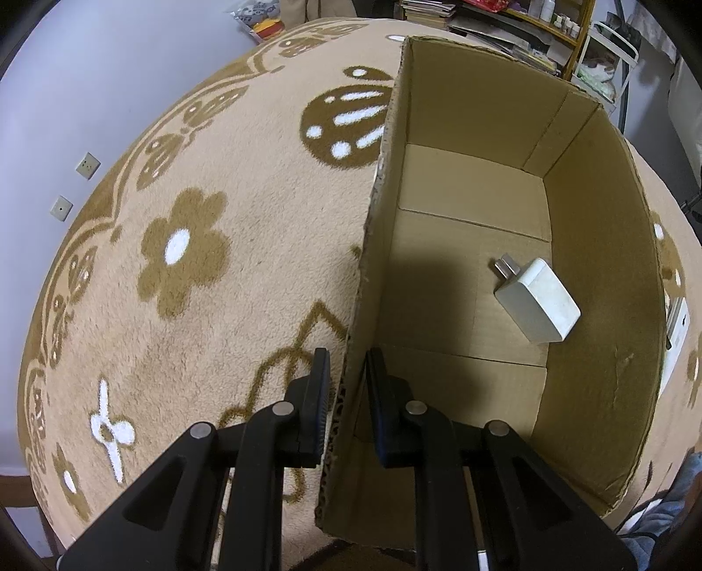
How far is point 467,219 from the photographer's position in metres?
0.18

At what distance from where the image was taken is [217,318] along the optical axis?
7.37 inches

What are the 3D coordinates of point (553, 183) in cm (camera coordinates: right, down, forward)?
(17.5, -8.8, 16.8)

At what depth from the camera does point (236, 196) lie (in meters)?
0.21

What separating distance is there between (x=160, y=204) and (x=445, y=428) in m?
0.31

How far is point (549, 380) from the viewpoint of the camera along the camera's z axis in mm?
145

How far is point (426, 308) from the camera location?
0.566 ft

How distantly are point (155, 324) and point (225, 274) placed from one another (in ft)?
0.27

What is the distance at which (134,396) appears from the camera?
0.17 m

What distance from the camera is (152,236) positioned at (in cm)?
21.6

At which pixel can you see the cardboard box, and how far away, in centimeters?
(483, 211), 18.4 centimeters

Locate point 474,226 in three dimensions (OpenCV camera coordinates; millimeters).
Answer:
(94, -45, 182)

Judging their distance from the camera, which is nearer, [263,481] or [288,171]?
[263,481]

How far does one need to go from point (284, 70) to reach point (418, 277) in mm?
330

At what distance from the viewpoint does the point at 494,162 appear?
19.3 centimetres

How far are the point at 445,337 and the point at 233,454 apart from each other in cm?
14.3

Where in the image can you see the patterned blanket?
(198, 264)

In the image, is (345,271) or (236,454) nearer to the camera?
(236,454)

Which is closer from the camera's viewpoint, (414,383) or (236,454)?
(236,454)
